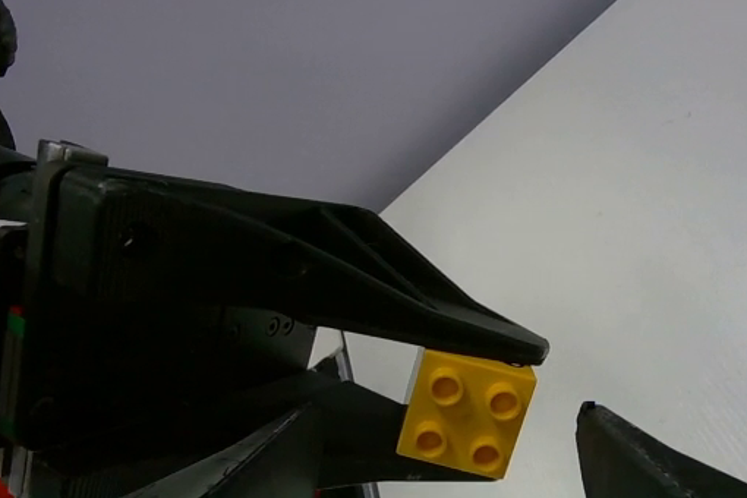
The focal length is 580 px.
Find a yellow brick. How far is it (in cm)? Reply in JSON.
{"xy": [467, 409], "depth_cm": 15.5}
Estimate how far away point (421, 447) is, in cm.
15.9
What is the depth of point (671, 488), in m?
0.087
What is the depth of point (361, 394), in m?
0.190
